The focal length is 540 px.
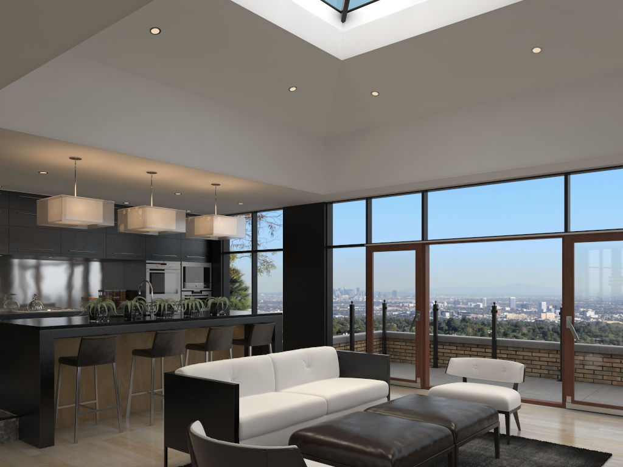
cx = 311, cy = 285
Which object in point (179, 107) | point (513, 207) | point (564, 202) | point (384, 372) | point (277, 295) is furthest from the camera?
point (277, 295)

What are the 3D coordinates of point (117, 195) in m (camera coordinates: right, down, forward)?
(-2.83, -1.30, 7.82)

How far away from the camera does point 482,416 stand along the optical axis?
4.14m

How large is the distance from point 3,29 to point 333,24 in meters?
3.81

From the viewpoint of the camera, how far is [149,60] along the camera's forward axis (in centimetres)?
525

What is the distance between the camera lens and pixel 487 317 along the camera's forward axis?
343 inches

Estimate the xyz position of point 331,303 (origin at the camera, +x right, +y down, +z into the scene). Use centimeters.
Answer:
(31, 29, 846)

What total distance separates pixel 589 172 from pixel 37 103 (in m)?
5.73

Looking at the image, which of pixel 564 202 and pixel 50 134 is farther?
pixel 564 202

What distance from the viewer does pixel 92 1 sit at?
2470 millimetres

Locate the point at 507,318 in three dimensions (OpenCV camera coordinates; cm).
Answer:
(311, 53, 850)

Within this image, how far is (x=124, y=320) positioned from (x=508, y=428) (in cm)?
381

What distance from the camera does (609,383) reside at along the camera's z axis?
19.3ft

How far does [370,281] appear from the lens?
7.88m

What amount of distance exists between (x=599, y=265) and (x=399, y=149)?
276cm

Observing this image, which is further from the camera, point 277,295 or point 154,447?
point 277,295

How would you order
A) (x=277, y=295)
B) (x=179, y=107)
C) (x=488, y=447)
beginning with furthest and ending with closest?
(x=277, y=295) > (x=179, y=107) > (x=488, y=447)

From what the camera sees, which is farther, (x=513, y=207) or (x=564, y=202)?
(x=513, y=207)

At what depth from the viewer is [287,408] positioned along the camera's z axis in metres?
4.07

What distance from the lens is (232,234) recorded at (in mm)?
6794

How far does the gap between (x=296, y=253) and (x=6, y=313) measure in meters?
4.31

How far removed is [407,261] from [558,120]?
2.61 m

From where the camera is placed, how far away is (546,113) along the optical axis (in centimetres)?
581
